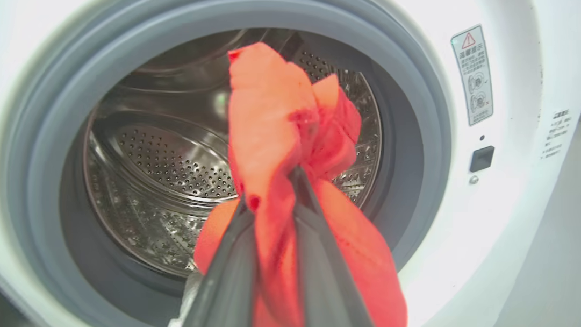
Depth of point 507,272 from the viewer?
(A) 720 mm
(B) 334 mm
(B) 334 mm

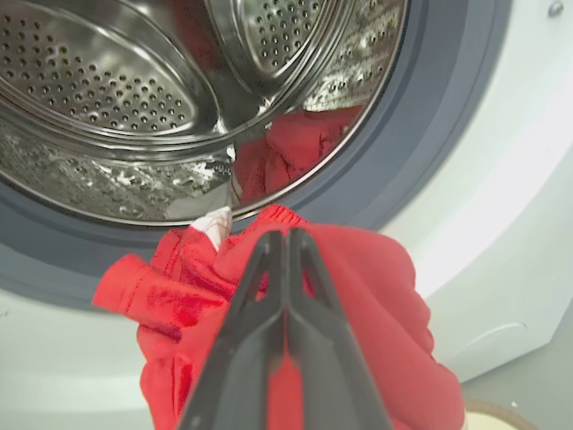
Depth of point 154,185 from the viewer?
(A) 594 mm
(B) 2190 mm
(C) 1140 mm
(A) 594 mm

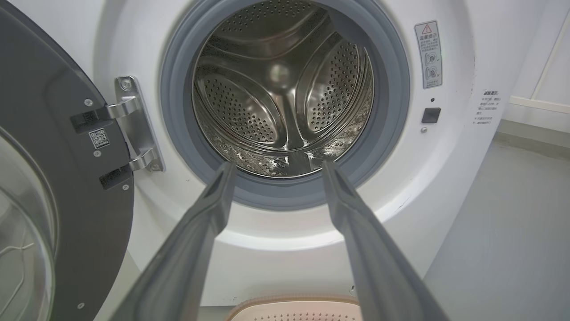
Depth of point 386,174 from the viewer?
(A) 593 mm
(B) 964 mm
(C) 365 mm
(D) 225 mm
(C) 365 mm

